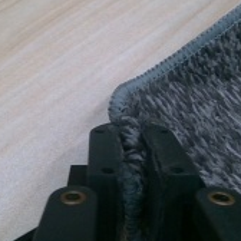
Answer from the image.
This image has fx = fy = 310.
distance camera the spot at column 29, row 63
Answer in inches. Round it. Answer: approximately 5 inches
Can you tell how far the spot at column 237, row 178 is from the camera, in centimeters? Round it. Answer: approximately 10 centimeters
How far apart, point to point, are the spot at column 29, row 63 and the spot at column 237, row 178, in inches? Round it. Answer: approximately 4 inches
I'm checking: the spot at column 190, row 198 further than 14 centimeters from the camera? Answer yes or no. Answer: no
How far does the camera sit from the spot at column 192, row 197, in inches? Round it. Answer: approximately 3 inches
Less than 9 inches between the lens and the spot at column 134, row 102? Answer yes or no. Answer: yes
